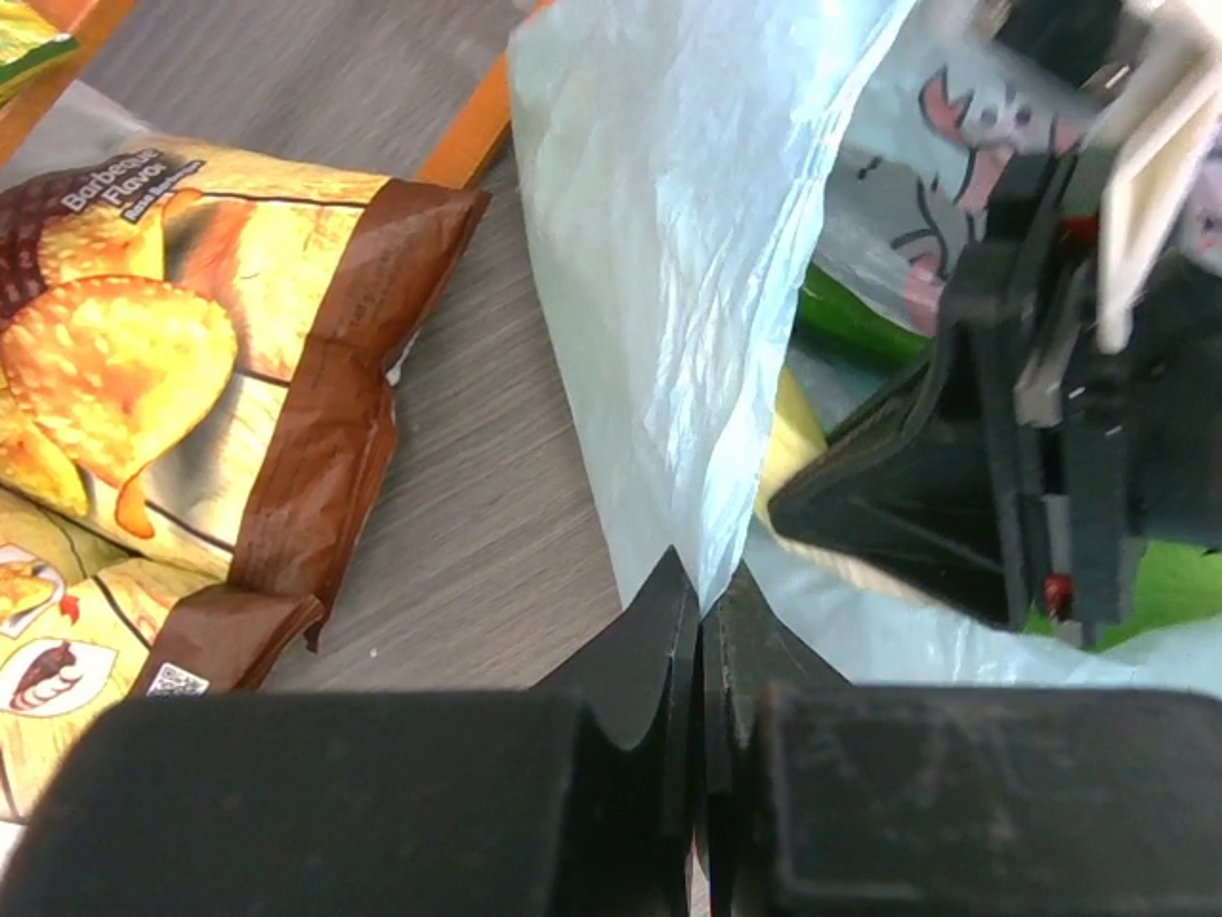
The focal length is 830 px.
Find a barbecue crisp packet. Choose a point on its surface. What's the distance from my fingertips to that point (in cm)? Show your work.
Where the fingertips would meet: pixel (696, 563), depth ≈ 14.9 cm
Barbecue crisp packet: pixel (155, 344), depth ≈ 26.1 cm
Ahead = object depth − fingertip depth = 26.1 − 14.9 = 11.2 cm
Right of the fingertips ≈ -17.5 cm
Down from the fingertips ≈ -5.5 cm
Straight-line distance = √(ahead² + right² + down²) = √(11.2² + (-17.5)² + (-5.5)²) = 21.5 cm
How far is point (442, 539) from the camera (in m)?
0.344
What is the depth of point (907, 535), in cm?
21.9
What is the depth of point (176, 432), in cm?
26.9
